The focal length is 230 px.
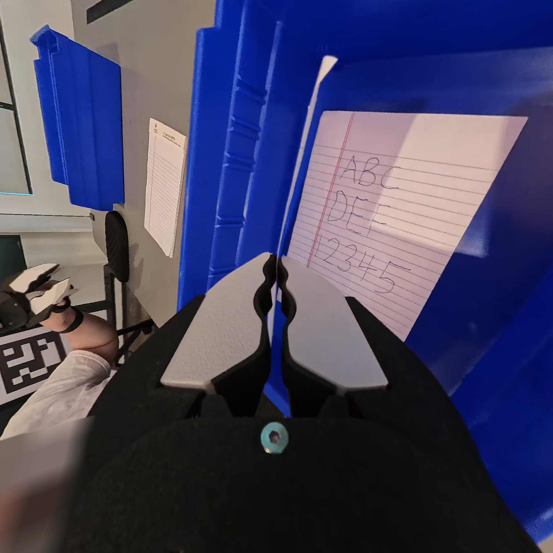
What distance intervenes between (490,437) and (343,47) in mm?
236

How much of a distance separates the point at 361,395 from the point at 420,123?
17.2cm

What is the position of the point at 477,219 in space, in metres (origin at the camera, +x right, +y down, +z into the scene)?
(0.120, -0.034, 0.139)

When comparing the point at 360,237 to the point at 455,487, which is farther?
the point at 360,237

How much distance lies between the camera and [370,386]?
0.206 feet

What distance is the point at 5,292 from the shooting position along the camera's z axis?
16.57 inches

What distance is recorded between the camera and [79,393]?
56.9 centimetres

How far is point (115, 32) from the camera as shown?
0.442 metres

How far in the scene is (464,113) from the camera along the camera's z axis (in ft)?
0.443

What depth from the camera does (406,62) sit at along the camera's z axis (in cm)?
14.9

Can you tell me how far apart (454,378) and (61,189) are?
3.312m

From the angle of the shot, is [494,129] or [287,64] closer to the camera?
[494,129]

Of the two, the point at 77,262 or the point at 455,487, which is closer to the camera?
the point at 455,487

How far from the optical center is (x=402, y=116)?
0.510ft

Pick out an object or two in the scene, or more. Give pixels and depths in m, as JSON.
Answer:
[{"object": "thin white sheet", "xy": [302, 155], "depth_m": 0.208}, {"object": "blue bin", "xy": [448, 75], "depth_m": 0.137}]

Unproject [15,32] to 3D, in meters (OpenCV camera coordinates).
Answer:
(-2.005, -1.871, 1.782)

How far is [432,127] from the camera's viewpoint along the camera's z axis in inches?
5.73

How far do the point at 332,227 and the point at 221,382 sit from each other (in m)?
0.168
